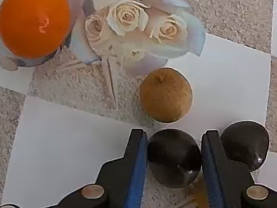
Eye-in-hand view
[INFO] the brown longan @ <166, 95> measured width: 2.6 cm
